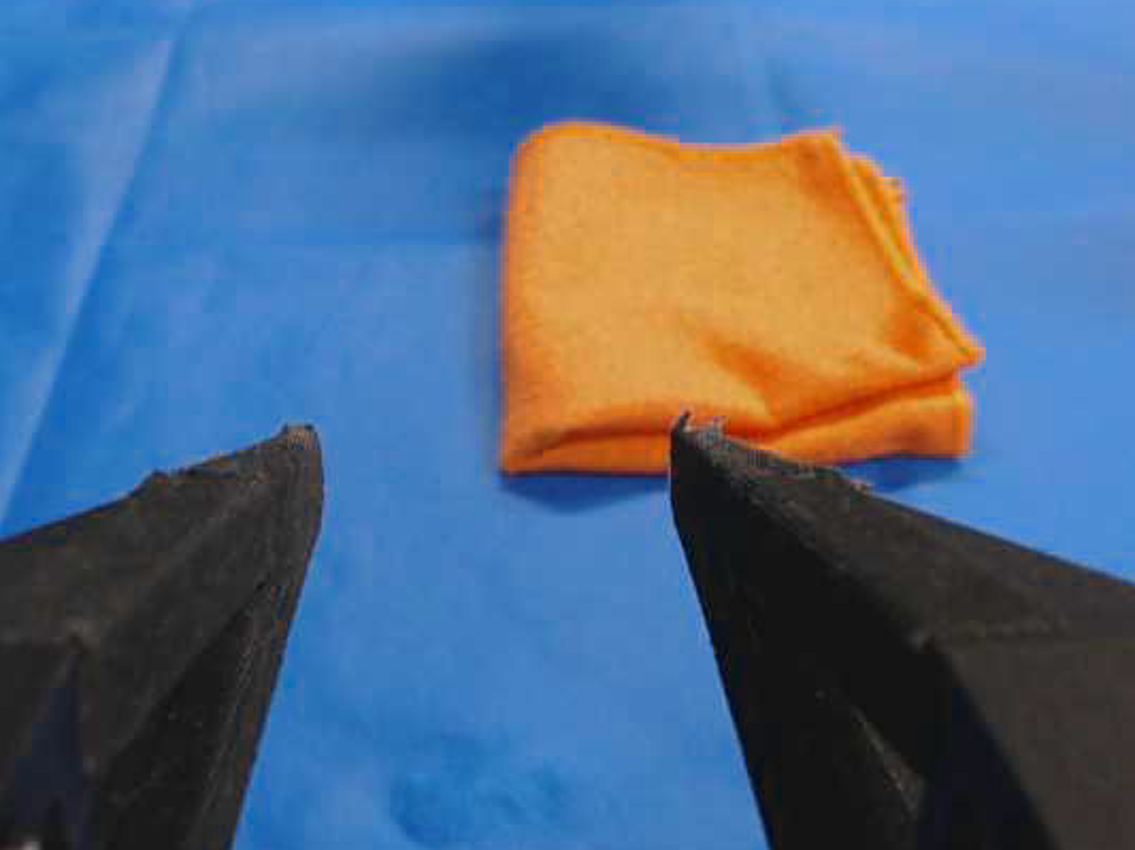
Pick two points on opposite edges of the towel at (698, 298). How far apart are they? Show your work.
Physical span ≈ 14.2 cm
Endpoints: (503, 298), (940, 298)
Span in pixels = 940 − 503 = 437 px
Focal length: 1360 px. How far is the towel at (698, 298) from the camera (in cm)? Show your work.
Depth = focal length × physical span / span in pixels = 1360 × 14.2 / 437 = 44.2 cm
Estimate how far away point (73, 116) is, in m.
0.61
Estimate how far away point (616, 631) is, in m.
0.39
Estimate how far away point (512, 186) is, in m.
0.51
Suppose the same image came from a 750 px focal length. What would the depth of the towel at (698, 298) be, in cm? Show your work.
Depth = focal length × physical span / span in pixels = 750 × 14.2 / 437 = 24.4 cm
